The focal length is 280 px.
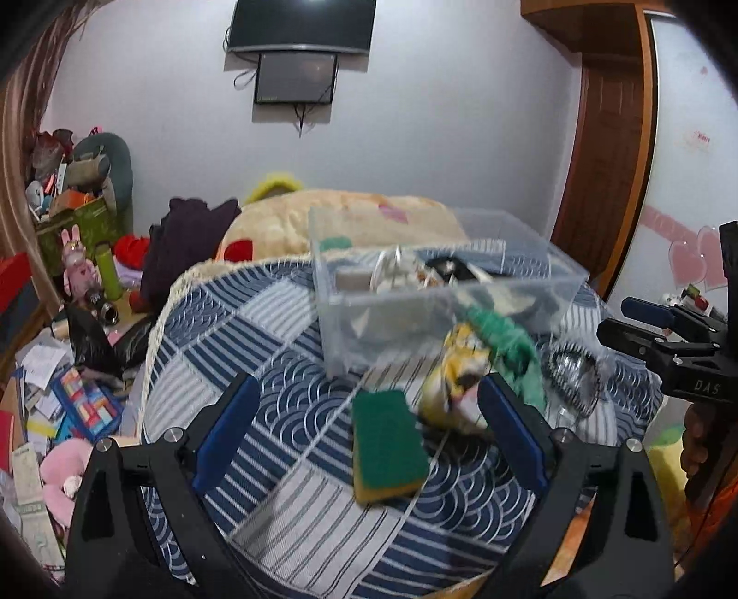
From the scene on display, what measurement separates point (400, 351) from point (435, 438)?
0.236 feet

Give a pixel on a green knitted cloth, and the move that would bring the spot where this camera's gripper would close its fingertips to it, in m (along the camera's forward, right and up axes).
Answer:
(512, 350), offset (0.023, 0.087, 0.003)

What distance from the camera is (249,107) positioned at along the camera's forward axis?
112.2cm

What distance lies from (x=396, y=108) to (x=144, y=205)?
5.074ft

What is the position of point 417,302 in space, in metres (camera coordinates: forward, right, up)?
(0.181, 0.031, -0.003)

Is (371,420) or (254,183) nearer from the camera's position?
(371,420)

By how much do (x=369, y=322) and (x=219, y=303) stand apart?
18.1cm

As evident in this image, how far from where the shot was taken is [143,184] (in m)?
1.12

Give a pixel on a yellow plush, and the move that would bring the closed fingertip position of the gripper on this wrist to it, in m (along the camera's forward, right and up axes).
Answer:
(459, 383), offset (0.010, 0.048, -0.010)

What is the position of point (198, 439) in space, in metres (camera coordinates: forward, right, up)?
(0.064, -0.049, -0.041)

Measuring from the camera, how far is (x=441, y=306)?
0.19 meters

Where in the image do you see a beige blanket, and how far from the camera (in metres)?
(351, 217), 0.304 metres

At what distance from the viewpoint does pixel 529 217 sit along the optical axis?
6.528 feet

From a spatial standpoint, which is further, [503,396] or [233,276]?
[233,276]

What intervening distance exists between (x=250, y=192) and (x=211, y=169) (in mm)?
269

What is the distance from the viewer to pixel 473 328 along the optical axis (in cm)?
17.6

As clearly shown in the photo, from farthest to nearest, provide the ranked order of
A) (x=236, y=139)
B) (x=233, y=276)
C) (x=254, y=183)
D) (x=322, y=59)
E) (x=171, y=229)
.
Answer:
(x=254, y=183), (x=236, y=139), (x=322, y=59), (x=171, y=229), (x=233, y=276)

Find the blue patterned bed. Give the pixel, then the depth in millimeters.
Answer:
[295,516], 123 millimeters

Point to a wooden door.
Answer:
(609, 152)

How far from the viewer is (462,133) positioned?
4.897 ft

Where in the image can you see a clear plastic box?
[443, 295]

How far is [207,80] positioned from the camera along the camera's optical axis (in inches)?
37.50

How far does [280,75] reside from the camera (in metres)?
1.02
